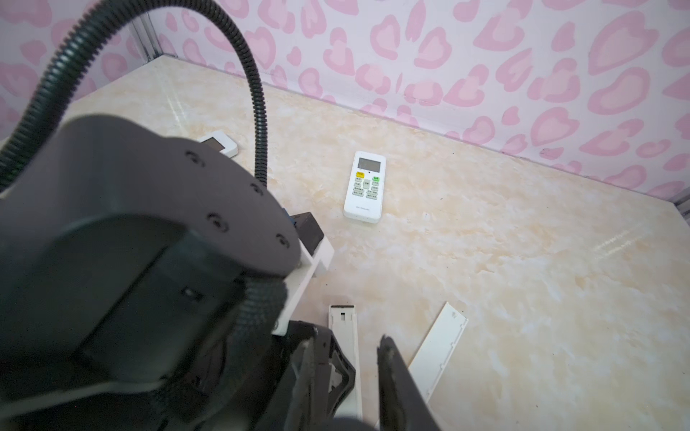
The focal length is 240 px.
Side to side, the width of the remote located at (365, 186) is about 5.4 centimeters.
